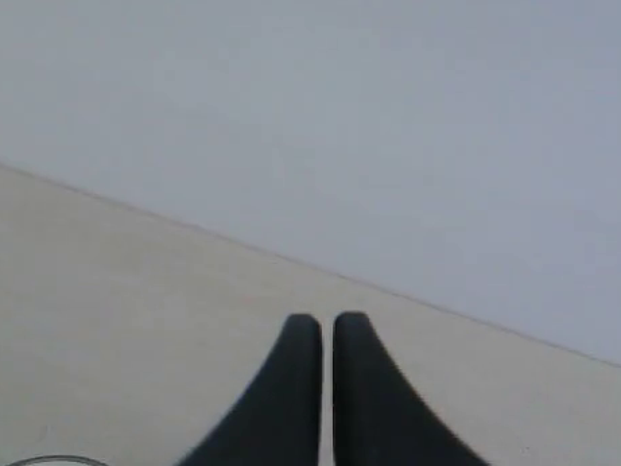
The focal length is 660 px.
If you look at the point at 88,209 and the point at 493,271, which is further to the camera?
the point at 88,209

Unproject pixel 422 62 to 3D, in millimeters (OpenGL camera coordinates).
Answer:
(105, 161, -614)

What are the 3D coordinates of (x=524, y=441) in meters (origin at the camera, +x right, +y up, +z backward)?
(0.192, -0.185, -0.607)

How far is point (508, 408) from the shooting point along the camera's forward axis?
0.639 metres

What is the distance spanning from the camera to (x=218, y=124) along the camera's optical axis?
2.486 ft

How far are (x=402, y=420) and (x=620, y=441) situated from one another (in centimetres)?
61.9

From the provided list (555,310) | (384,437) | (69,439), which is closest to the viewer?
(384,437)

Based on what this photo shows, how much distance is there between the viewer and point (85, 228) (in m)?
0.851

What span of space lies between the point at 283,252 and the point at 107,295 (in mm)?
205

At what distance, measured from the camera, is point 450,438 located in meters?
0.080

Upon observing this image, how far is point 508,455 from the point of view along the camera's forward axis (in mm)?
593

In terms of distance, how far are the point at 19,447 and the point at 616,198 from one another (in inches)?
21.96

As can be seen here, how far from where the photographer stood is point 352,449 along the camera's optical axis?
0.081m

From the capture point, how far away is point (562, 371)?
0.687m

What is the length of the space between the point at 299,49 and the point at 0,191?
48.9 cm

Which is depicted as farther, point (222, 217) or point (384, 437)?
point (222, 217)

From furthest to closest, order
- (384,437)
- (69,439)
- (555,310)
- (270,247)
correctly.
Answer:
(270,247), (555,310), (69,439), (384,437)

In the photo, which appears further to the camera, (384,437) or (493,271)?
(493,271)

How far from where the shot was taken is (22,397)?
619 mm

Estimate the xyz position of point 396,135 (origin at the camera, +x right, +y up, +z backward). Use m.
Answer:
(0.087, 0.099, -0.665)

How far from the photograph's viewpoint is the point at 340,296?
0.766 metres

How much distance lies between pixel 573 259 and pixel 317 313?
0.898ft

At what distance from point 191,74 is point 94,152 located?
0.676ft
